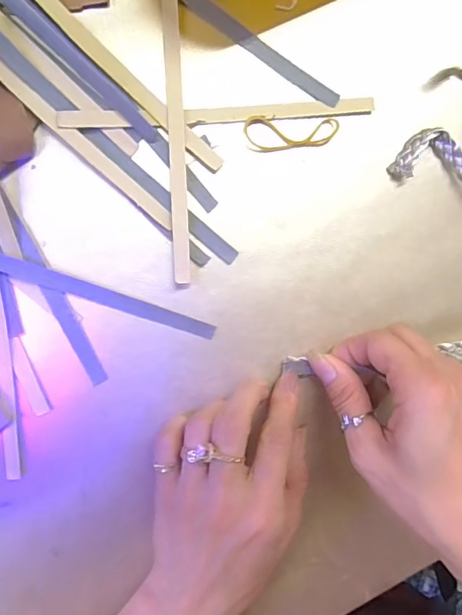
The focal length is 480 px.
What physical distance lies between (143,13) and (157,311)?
16.3 cm

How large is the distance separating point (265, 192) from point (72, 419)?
17.0 cm

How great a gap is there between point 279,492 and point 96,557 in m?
0.123

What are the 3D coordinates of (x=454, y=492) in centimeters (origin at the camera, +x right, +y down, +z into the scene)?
(10.1, 8.4, 21.4)

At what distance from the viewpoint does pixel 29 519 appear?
27.3cm

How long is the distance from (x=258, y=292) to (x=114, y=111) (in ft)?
0.413

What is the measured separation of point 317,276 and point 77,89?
0.165 metres

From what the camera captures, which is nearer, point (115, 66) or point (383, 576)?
point (115, 66)

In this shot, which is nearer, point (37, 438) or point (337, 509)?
point (37, 438)

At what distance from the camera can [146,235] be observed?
0.879 feet

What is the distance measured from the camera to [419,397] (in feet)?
0.723

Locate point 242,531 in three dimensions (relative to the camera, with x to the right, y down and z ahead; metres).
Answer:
(0.006, 0.108, 0.231)

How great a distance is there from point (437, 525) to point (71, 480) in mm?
193

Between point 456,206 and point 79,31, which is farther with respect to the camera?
point 456,206

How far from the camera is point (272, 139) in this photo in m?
0.269

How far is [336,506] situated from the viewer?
0.296 meters

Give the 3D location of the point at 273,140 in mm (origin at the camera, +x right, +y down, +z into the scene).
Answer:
(24, -95, 269)

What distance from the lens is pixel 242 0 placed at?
0.845 ft

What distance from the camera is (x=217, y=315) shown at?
275 millimetres

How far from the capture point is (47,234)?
26.3cm

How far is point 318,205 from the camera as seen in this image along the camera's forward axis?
0.278 metres
